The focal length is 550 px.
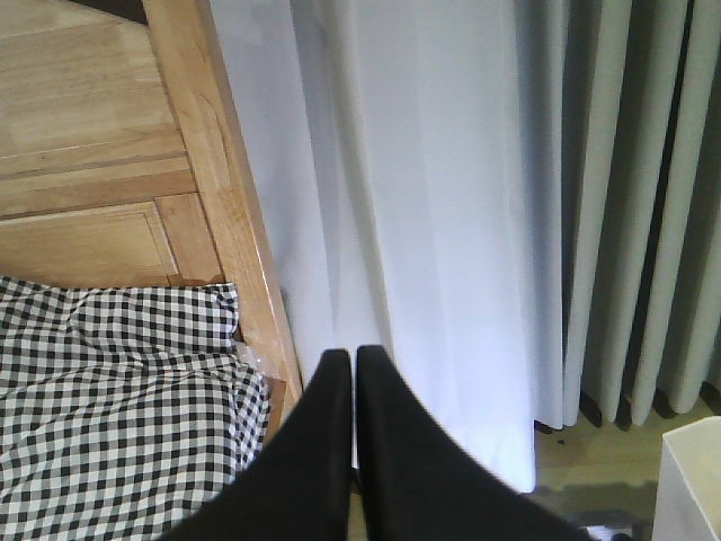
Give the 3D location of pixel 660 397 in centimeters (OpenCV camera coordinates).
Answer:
(70.6, 33.9, 127.3)

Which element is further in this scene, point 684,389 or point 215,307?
point 684,389

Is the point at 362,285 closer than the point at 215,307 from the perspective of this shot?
No

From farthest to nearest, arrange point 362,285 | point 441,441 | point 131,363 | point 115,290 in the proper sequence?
1. point 362,285
2. point 115,290
3. point 131,363
4. point 441,441

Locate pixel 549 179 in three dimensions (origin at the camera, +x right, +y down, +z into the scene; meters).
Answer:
(0.338, -0.113, 0.941)

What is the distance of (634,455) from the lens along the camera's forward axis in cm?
118.3

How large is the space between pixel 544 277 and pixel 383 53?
528 mm

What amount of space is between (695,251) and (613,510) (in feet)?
1.702

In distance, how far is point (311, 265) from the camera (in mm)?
936

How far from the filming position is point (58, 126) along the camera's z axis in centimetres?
73.3

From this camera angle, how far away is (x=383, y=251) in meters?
0.852

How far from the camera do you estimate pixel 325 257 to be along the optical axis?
93.6 centimetres

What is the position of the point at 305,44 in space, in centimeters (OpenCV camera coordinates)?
(-6.1, -29.4, 81.3)

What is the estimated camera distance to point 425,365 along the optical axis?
953mm

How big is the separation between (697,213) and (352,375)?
3.693 ft

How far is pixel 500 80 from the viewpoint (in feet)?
2.594

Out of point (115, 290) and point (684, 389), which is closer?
point (115, 290)

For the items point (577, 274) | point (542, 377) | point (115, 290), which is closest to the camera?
point (115, 290)

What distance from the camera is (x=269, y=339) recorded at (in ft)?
2.896

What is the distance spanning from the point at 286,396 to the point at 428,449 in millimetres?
866

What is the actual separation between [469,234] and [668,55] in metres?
0.397

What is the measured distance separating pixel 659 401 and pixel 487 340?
0.592m

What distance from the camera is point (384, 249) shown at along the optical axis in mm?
852
